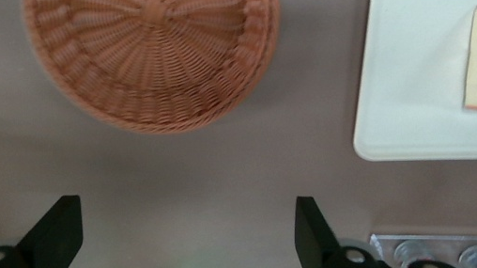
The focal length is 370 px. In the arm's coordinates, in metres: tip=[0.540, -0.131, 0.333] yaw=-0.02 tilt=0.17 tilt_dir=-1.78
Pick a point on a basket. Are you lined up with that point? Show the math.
Basket: pixel (152, 0)
Where the gripper would land: (215, 43)
Gap right in the image ≈ -0.075 m
Gap up in the image ≈ 0.056 m
Image right, in the arm's axes = (cos(yaw), sin(yaw)) = (cos(-0.02), sin(-0.02)) = (1.000, -0.020)
Image up, in the arm's axes = (-sin(yaw), cos(yaw)) = (0.020, 1.000)
Move = gap right * image right + gap up * image up = -0.075 * (1.000, -0.020) + 0.056 * (0.020, 1.000) = (-0.074, 0.058) m
Goal = tip + move = (0.540, -0.131) + (-0.074, 0.058) = (0.466, -0.073) m
Length of the move = sqrt((-0.074)^2 + 0.058^2) = 0.094 m
Lined up (within 0.02 m)? 0.094 >= 0.02, so no
